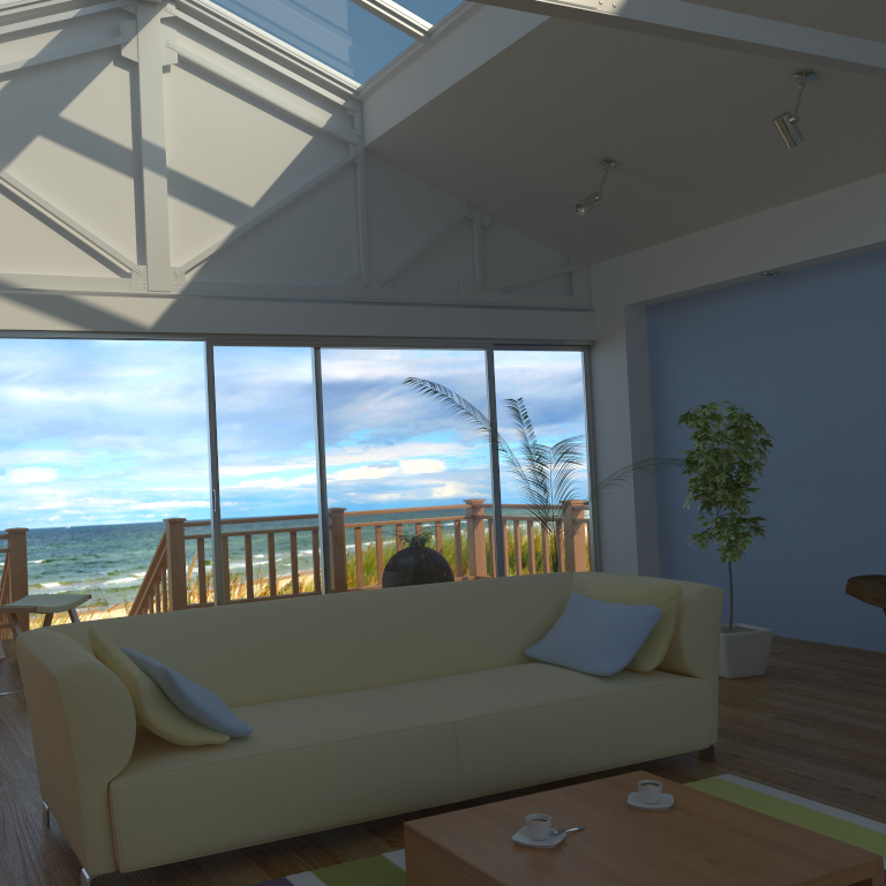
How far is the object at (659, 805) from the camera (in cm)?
272.1
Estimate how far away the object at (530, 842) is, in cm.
249.6
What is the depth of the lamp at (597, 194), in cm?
599.8
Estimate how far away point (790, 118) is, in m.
4.686
